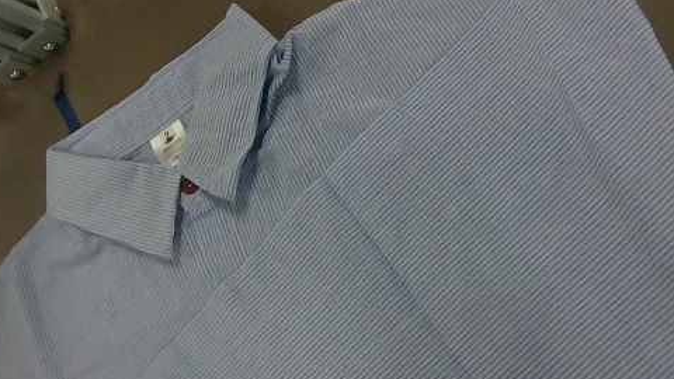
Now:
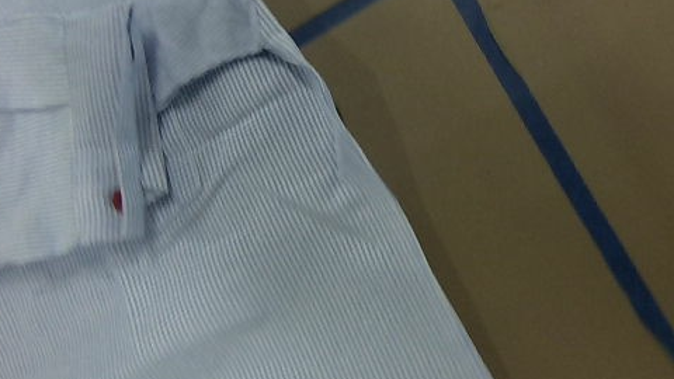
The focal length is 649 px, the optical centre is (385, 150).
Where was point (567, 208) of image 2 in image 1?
out of view
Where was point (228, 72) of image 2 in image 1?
out of view
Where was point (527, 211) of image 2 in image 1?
out of view
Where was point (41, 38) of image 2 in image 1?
[515, 298]
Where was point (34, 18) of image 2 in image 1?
[503, 276]
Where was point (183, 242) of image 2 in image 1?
out of view
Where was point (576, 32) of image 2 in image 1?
out of view
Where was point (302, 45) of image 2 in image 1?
out of view
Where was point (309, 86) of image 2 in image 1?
out of view
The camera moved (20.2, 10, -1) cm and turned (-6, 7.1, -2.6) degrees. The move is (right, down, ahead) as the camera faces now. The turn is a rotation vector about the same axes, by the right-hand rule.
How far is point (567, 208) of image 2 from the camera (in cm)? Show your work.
Match in image 1: out of view, so can't triangulate
Estimated depth ≈ 28.4 cm
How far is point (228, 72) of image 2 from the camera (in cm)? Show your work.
Match in image 1: out of view, so can't triangulate
Estimated depth ≈ 32.0 cm
